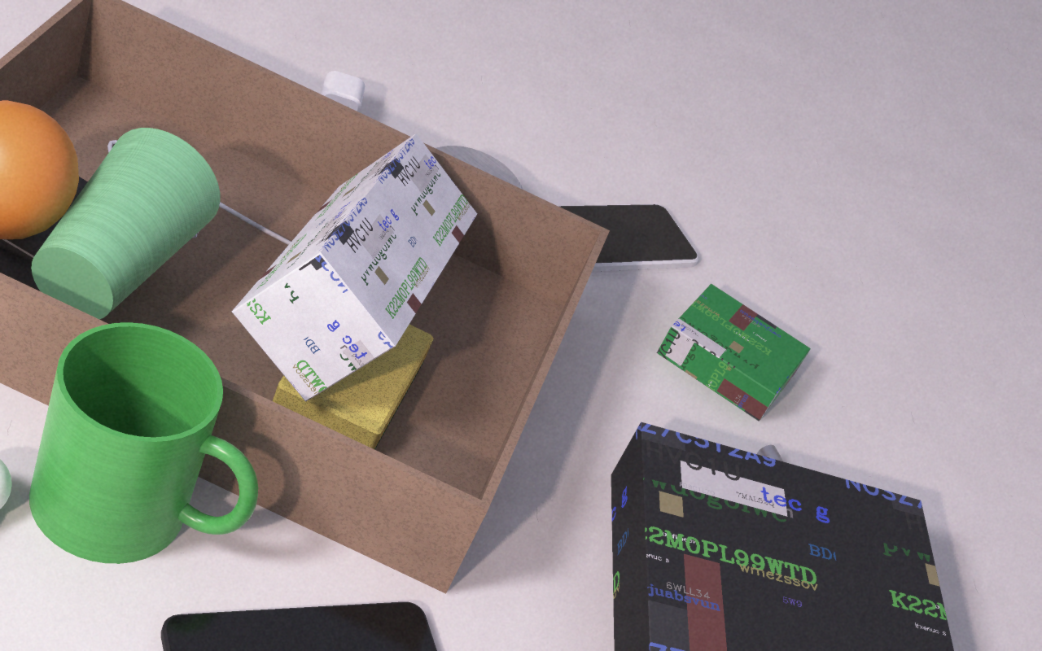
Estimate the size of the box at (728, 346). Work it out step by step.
True size ≈ 8.9 cm
Endpoints: (681, 315), (785, 385)
Size in pixels = sqrt((785 - 681)^2 + (385 - 315)^2) = 125 px
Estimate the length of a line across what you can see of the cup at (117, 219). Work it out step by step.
True size ≈ 6.3 cm
Endpoints: (80, 193), (169, 257)
Size in pixels = sqrt((169 - 80)^2 + (257 - 193)^2) = 110 px
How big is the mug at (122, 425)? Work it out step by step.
True size ≈ 12.8 cm
Endpoints: (92, 328), (161, 550)
Size in pixels = sqrt((161 - 92)^2 + (550 - 328)^2) = 232 px
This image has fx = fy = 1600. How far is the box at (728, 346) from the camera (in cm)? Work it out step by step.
Depth = focal length * true size / size in pixels = 1600 * 8.9 / 125 = 113.9 cm
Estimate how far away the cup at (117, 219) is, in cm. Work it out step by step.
Depth = focal length * true size / size in pixels = 1600 * 6.3 / 110 = 91.6 cm
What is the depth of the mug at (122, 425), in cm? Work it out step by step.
Depth = focal length * true size / size in pixels = 1600 * 12.8 / 232 = 88.3 cm
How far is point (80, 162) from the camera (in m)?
1.087
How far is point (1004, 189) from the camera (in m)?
1.522
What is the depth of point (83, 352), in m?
0.846
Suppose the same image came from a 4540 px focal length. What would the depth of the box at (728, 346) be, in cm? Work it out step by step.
Depth = focal length * true size / size in pixels = 4540 * 8.9 / 125 = 323.2 cm
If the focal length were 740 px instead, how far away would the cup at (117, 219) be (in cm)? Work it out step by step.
Depth = focal length * true size / size in pixels = 740 * 6.3 / 110 = 42.4 cm
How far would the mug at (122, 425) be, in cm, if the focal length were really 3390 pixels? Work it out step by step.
Depth = focal length * true size / size in pixels = 3390 * 12.8 / 232 = 187.0 cm
